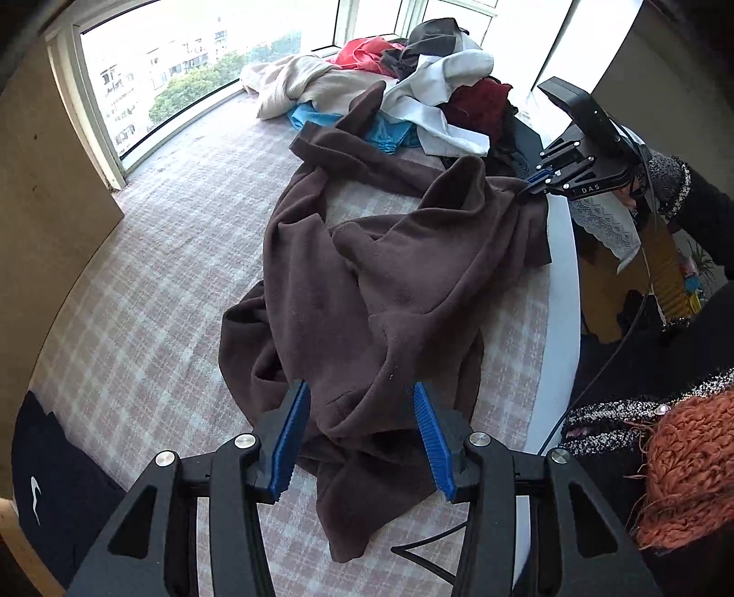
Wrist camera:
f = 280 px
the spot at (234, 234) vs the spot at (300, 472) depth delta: 83 mm
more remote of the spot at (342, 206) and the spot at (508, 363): The spot at (342, 206)
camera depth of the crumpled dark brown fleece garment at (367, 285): 227 mm
